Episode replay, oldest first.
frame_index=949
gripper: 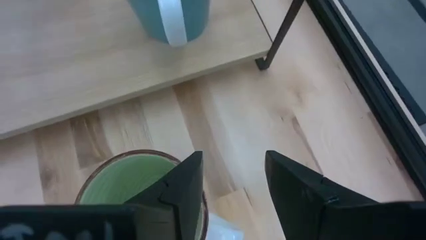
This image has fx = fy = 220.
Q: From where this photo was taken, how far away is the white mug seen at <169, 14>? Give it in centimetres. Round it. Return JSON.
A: {"result_cm": 14}
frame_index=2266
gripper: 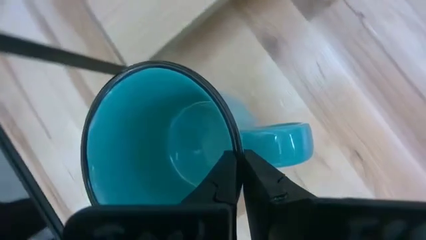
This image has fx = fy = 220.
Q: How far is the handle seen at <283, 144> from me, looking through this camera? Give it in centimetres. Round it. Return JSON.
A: {"result_cm": 11}
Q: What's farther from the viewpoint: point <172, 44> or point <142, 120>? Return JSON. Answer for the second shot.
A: {"result": "point <172, 44>"}
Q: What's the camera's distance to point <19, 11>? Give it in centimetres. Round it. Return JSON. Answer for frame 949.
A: {"result_cm": 25}
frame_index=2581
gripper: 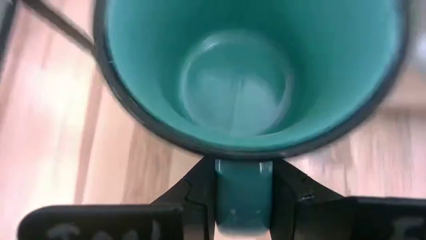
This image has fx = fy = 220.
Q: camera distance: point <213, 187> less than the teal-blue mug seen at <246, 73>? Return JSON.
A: {"result": true}
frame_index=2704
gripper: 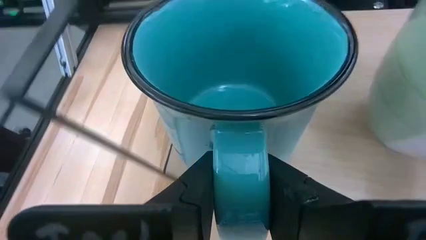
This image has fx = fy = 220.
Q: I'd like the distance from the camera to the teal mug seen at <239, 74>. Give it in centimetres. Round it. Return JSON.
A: {"result_cm": 17}
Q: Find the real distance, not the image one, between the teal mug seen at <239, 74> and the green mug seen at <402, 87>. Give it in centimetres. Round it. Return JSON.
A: {"result_cm": 10}
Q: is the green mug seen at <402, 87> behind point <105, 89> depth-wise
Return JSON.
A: {"result": false}
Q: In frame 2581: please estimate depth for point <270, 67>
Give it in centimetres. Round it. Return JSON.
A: {"result_cm": 13}
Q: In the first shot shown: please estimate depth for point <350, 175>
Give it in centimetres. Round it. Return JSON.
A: {"result_cm": 25}
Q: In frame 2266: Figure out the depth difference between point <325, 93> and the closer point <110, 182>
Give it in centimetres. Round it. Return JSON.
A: {"result_cm": 6}
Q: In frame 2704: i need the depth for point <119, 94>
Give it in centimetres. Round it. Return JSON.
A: {"result_cm": 30}
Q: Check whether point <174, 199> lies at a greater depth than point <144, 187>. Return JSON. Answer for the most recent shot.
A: {"result": false}
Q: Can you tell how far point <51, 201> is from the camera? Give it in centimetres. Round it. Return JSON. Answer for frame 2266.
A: {"result_cm": 27}
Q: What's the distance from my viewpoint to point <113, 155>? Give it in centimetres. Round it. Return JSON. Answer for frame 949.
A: {"result_cm": 25}
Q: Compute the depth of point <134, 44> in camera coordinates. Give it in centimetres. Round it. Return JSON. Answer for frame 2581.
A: {"result_cm": 9}
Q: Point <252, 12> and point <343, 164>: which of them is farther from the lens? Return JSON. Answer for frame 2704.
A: {"result": "point <343, 164>"}
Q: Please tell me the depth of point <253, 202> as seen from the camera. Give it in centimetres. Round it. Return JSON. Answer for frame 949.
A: {"result_cm": 24}
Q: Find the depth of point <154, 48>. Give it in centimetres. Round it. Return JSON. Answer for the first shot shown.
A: {"result_cm": 24}
